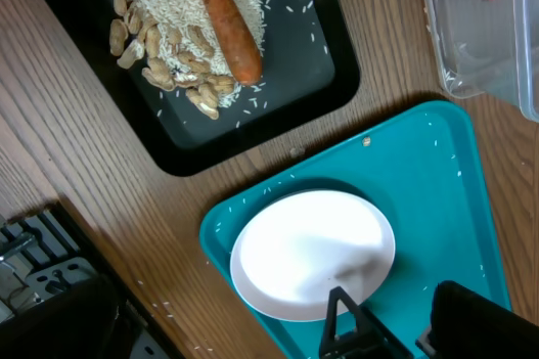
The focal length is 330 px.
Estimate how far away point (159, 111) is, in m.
0.297
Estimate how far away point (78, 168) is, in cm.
31.3
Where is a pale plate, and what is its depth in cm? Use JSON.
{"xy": [313, 245], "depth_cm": 38.1}
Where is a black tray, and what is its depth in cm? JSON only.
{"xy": [311, 76], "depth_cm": 29.9}
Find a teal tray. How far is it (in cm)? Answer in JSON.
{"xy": [413, 173], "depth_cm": 35.7}
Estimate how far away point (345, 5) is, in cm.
27.8
